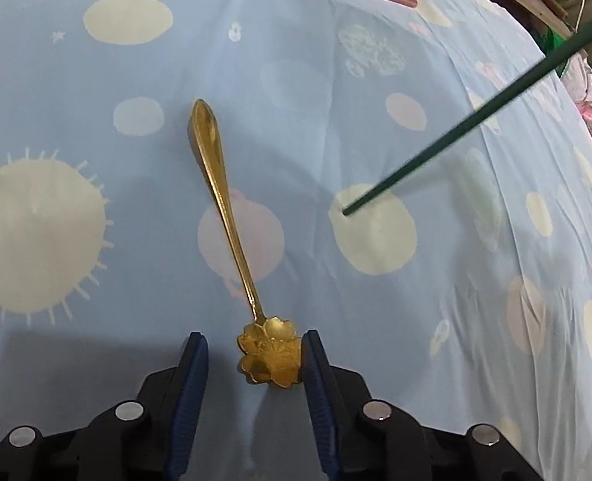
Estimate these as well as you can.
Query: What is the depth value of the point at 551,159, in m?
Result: 0.269 meters.
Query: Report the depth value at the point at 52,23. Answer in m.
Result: 0.148 meters.
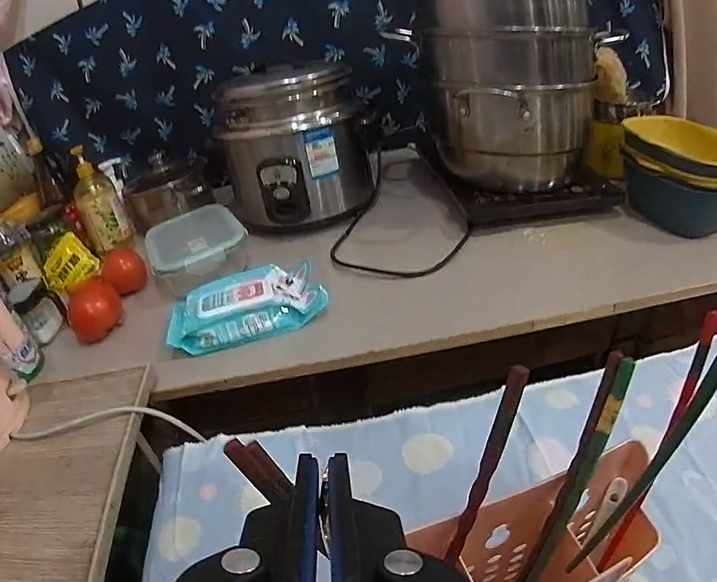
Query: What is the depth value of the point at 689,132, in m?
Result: 0.679 meters.
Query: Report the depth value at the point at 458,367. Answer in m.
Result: 0.569 meters.
